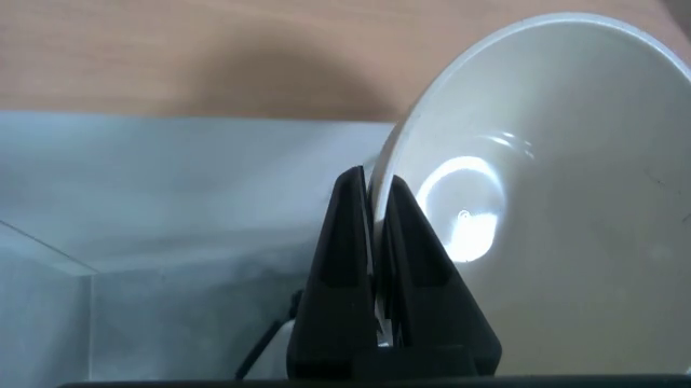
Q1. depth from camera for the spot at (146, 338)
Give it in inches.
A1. Around 29.0 inches.

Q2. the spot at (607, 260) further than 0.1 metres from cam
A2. Yes.

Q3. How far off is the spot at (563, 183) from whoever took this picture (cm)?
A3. Around 16.4 centimetres.

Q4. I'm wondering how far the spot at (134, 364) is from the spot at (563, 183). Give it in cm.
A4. Around 85.2 centimetres.

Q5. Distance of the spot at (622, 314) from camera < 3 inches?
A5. No.

